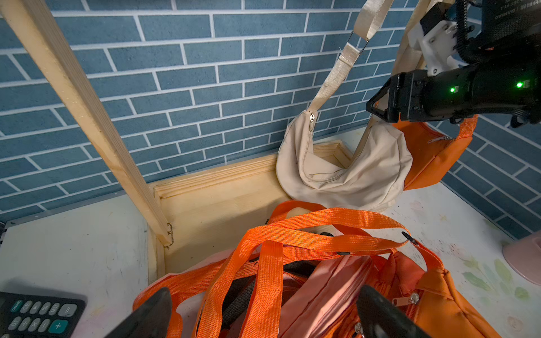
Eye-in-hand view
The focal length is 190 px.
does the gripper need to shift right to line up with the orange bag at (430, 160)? Yes
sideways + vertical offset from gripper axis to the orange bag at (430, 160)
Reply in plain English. Shift 30.6 cm right and 3.8 cm down.
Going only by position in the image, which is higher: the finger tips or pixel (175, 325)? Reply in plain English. The finger tips are higher in the image.
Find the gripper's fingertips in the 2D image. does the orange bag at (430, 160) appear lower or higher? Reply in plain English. The orange bag at (430, 160) is higher in the 2D image.
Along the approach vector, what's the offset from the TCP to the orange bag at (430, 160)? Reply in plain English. 26.4 cm from the fingertips.
